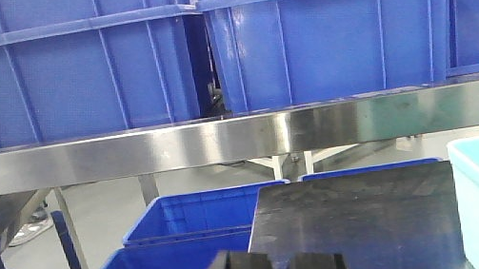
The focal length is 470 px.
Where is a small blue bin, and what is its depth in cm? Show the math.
Position in the image: (327, 39)
Edges: (214, 57), (448, 18)
Apparent size = √((448 − 214)² + (57 − 18)²) = 237 px
Actual size ≈ 32.4 cm
Distance from the camera = focal length × actual size / apparent size = 470 × 32.4 / 237 = 64.3 cm
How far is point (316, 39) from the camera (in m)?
0.654
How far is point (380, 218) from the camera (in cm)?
50.6
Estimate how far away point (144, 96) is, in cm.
67.5
